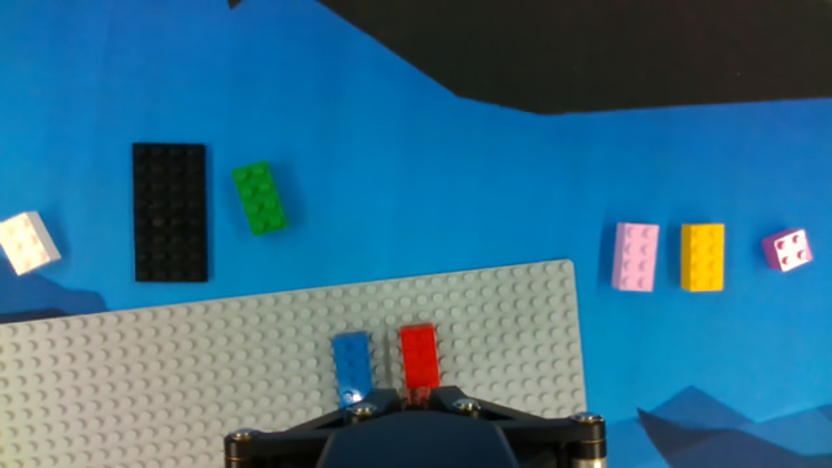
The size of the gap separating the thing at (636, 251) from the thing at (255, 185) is 0.16 m.
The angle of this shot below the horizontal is 85 deg.
